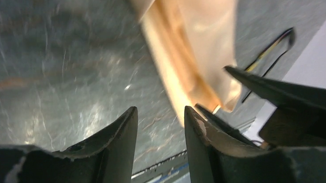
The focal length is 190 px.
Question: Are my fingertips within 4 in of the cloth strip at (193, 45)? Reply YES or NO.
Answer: YES

